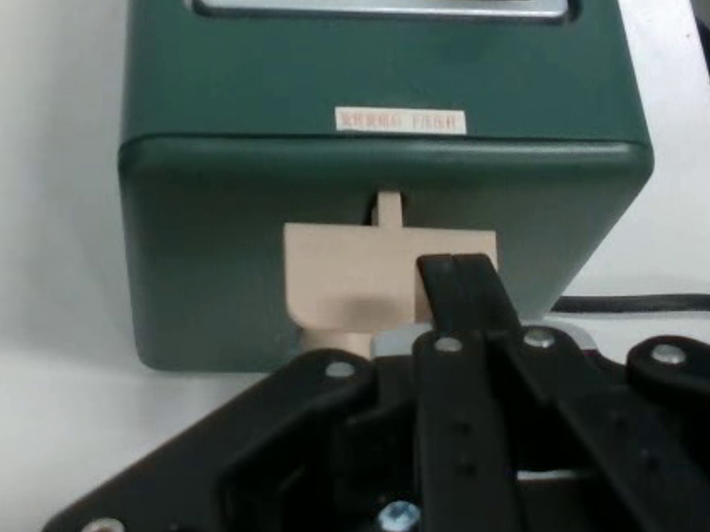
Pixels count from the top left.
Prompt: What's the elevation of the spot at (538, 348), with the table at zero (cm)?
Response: 21.4

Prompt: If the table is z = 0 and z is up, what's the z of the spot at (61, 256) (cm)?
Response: 0.0

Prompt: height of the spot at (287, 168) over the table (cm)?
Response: 15.4

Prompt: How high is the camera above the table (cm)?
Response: 35.0

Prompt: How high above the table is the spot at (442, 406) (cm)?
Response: 22.8

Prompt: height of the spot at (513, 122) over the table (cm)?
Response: 15.8

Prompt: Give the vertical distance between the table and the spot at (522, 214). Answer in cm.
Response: 13.4

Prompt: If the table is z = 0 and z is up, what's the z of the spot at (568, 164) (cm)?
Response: 15.4

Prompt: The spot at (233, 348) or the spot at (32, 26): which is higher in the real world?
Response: spot at (233, 348)

